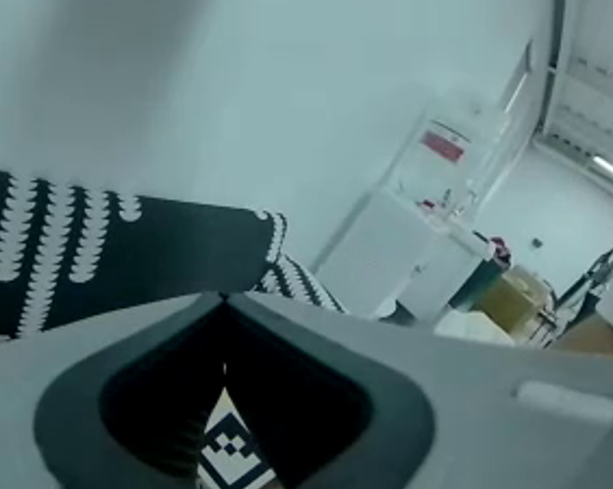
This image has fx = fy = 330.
### Between the spot at pixel (x=459, y=224) and the spot at pixel (x=20, y=172), which is further from where the shot was taken?
The spot at pixel (x=459, y=224)

### Between the spot at pixel (x=459, y=46) and the spot at pixel (x=133, y=264), which is further from where the shot was taken?
The spot at pixel (x=459, y=46)

### Find the distance between the spot at pixel (x=251, y=79) and the camera.
Approximately 589 mm

### Work out how far the spot at pixel (x=51, y=33) is from the camera's viewpoint.
Approximately 288 mm

### Depth reading at the spot at pixel (x=40, y=309)?
Approximately 489 mm

### Any idea how far the spot at pixel (x=133, y=264) is from the spot at pixel (x=20, y=172)?
Approximately 280 mm

